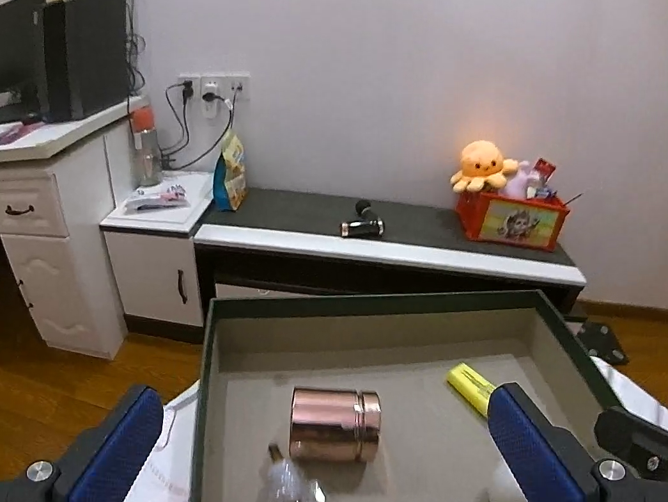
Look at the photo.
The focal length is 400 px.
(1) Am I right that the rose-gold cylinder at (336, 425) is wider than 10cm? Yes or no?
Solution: No.
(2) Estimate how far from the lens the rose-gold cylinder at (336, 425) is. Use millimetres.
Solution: 209
